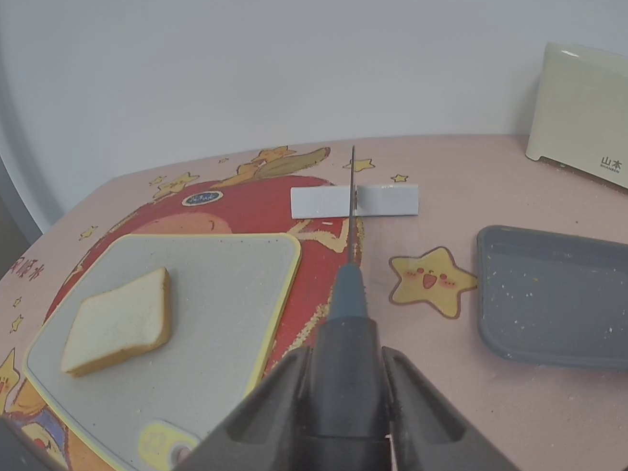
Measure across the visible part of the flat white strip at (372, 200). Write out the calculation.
True span ≈ 11.1 cm
Edges: (290, 203), (418, 199)
Apparent span = √((418 − 290)² + (203 − 199)²) = 128 px
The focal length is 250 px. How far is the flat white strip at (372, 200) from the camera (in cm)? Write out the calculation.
Depth = focal length × true span ÷ apparent span = 250 × 11.1 ÷ 128 = 21.7 cm
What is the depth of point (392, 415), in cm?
6.1
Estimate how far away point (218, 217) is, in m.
0.249
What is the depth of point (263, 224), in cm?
22.8
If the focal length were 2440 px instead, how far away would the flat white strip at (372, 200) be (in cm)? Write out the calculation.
Depth = focal length × true span ÷ apparent span = 2440 × 11.1 ÷ 128 = 211.6 cm
